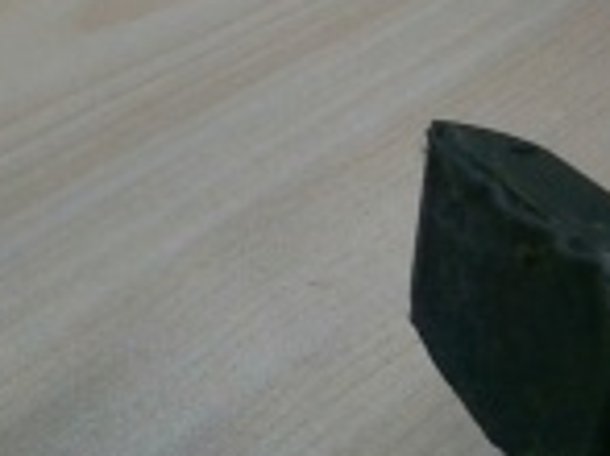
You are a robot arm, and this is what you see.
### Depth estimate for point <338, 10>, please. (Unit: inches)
approximately 7.2 in

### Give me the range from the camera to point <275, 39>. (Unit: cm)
approximately 17.6 cm

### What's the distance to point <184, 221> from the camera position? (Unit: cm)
approximately 14.9 cm

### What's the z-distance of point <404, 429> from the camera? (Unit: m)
approximately 0.136 m

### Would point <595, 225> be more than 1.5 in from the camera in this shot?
yep

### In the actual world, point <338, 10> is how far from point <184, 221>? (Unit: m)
approximately 0.061 m

